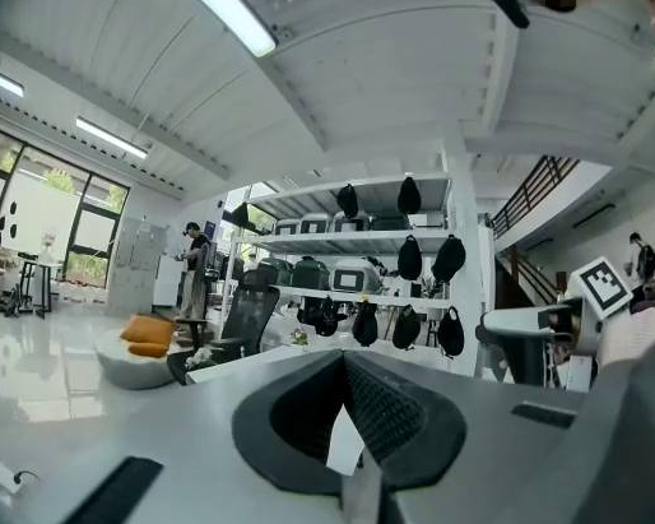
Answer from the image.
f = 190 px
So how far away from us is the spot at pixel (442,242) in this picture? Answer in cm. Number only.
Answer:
116.4
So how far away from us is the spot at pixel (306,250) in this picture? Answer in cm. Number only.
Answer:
201.1
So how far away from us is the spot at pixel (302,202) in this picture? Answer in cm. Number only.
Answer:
180.9
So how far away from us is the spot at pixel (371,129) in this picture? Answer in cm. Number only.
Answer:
194.8
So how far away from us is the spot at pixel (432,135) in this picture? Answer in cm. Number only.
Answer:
172.0
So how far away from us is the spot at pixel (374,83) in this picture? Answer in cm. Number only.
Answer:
136.7
